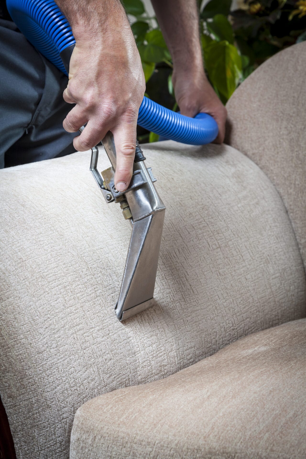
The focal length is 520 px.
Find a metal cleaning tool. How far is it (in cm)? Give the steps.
Pixel: (142, 228)
Edges: (110, 132), (143, 309)
Span in the image = √((143 − 110)² + (309 − 132)²) = 180 px
Physical span ≈ 20.3 cm
Distance from the camera = focal length × physical span / span in the image = 520 × 20.3 / 180 = 58.6 cm
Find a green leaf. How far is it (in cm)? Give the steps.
Pixel: (223, 67)
Edges: (218, 41), (229, 98)
Span in the image = √((229 − 218)² + (98 − 41)²) = 58 px
Physical span ≈ 12.9 cm
Distance from the camera = focal length × physical span / span in the image = 520 × 12.9 / 58 = 115.7 cm
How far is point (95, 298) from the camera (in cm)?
58.7
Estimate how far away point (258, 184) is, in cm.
82.1
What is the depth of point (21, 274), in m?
0.560
